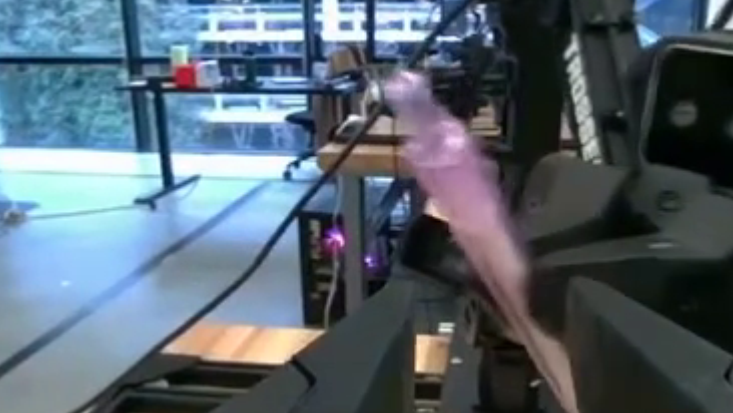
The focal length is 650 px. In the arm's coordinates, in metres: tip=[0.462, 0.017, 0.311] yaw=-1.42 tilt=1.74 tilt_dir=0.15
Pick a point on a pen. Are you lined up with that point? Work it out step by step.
Pen: pixel (473, 223)
Spot straight below the gripper: (496, 312)
Error right in the image ≈ -0.004 m
Error up in the image ≈ 0.004 m
Image right, in the arm's axes = (cos(yaw), sin(yaw)) = (cos(-1.42), sin(-1.42)) = (0.150, -0.989)
Image up, in the arm's axes = (-sin(yaw), cos(yaw)) = (0.989, 0.150)
Move = error right × image right + error up × image up = -0.004 × (0.150, -0.989) + 0.004 × (0.989, 0.150) = (0.003, 0.005) m
New position = tip + move = (0.462, 0.017) + (0.003, 0.005) = (0.465, 0.022) m
Length of the move = √(0.003² + 0.005²) = 0.006 m
Lined up (within 0.02 m)? 0.006 < 0.02, so yes
